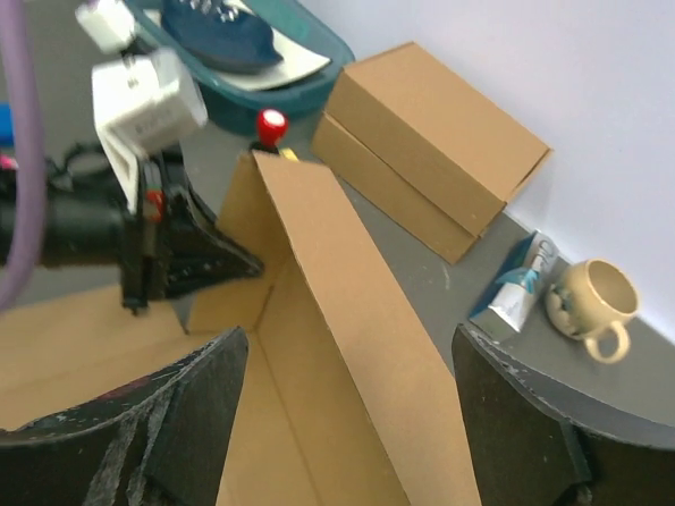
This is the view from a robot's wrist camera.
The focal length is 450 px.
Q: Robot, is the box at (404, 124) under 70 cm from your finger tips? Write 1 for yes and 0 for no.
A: 1
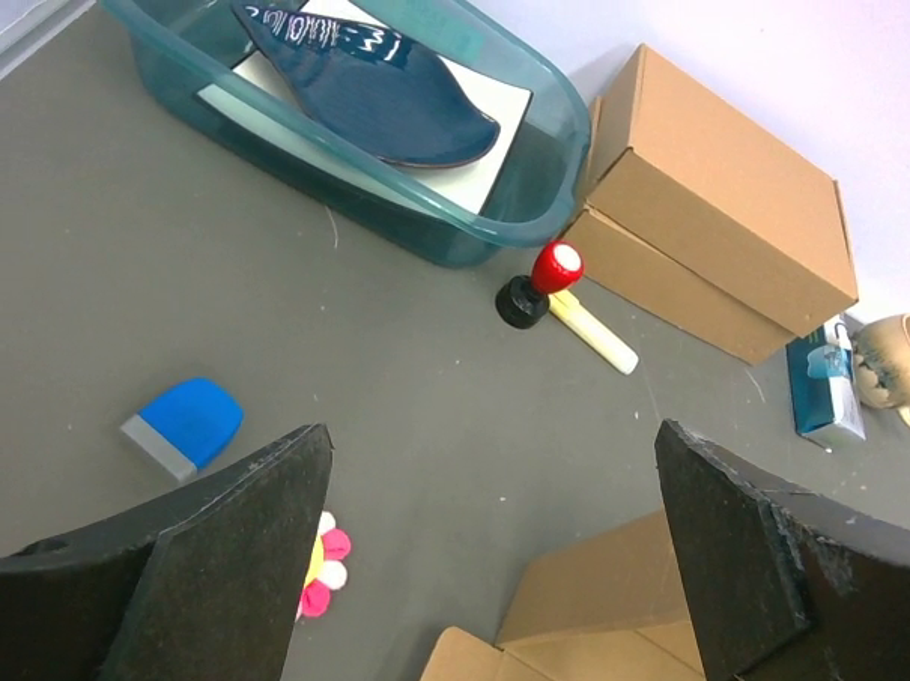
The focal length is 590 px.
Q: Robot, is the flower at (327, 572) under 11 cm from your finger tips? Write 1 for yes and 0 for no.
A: 0
